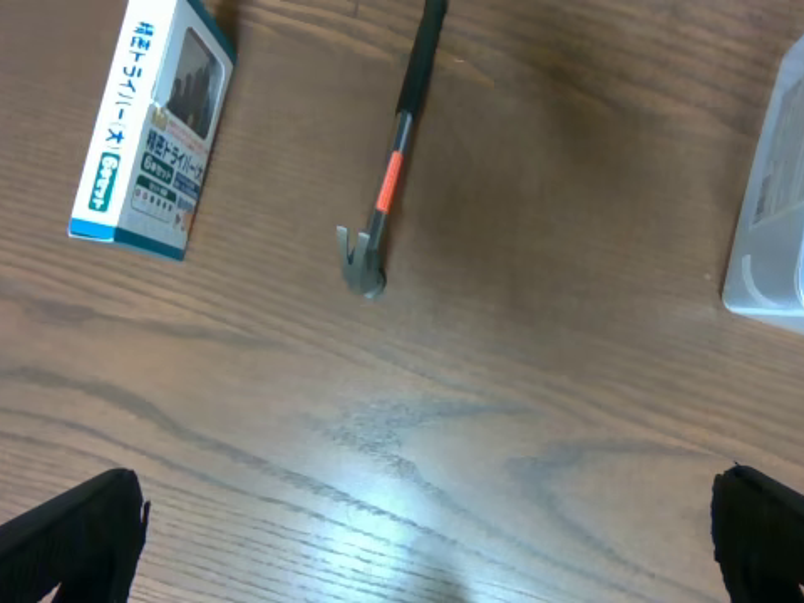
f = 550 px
1. Sideways move to line up with the box at (175,59), please. In centimeters, please.
left: 13.1 cm
2. Compute the distance along the gripper's forward axis from the finger tips to the box at (175,59). In centimeters, please.
21.7 cm
